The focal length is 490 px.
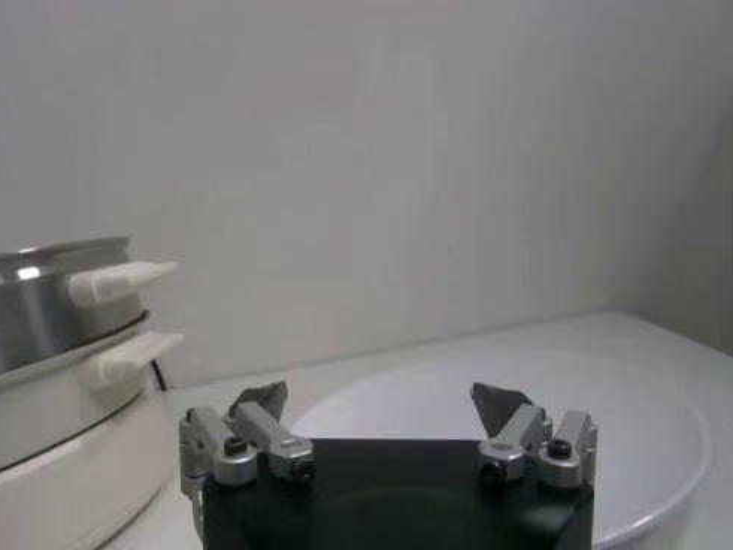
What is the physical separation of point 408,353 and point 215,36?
504 mm

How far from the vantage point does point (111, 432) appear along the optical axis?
36.3 cm

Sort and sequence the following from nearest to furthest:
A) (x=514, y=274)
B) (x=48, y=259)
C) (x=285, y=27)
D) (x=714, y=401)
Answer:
(x=48, y=259) → (x=714, y=401) → (x=285, y=27) → (x=514, y=274)

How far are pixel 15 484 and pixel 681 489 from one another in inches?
15.75

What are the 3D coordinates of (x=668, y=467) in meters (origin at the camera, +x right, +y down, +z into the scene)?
(0.196, 0.125, 0.319)

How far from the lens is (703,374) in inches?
18.55

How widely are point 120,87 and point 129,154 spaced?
0.089 meters

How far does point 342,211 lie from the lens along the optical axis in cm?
68.8

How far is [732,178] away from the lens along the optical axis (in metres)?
0.724

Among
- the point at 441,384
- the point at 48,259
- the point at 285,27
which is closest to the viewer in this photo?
the point at 48,259

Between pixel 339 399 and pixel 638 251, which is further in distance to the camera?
pixel 638 251

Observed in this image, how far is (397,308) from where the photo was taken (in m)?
0.716

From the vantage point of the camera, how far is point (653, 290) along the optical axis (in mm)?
742

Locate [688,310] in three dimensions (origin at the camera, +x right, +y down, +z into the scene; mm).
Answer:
(494, 54, 753)

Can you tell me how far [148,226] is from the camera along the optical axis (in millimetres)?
683

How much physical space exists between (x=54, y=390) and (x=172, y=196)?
0.401 meters

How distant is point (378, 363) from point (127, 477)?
363 mm

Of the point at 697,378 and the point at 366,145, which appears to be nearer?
the point at 697,378

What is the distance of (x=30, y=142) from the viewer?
663 mm

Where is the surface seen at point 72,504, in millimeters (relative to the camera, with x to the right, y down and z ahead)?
(-201, 156, 327)

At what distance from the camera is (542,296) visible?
729mm

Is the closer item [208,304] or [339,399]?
[339,399]

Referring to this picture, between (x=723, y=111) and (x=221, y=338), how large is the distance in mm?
795
